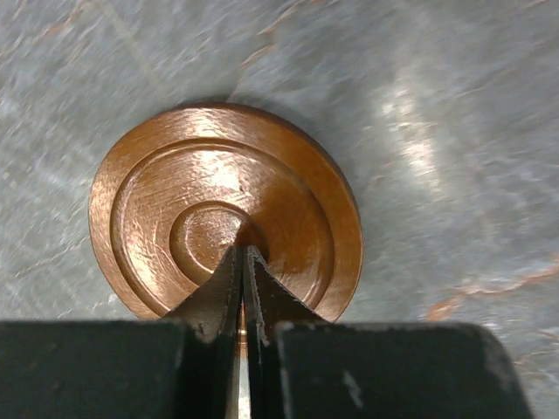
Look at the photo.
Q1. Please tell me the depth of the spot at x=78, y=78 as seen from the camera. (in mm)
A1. roughly 136 mm

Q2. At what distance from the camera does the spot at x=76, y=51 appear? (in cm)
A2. roughly 13 cm

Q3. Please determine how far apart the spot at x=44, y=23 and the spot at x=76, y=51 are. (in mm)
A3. roughly 15 mm

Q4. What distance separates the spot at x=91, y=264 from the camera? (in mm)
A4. roughly 170 mm

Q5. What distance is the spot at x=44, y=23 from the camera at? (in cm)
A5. roughly 13 cm

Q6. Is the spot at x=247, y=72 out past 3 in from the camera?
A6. yep

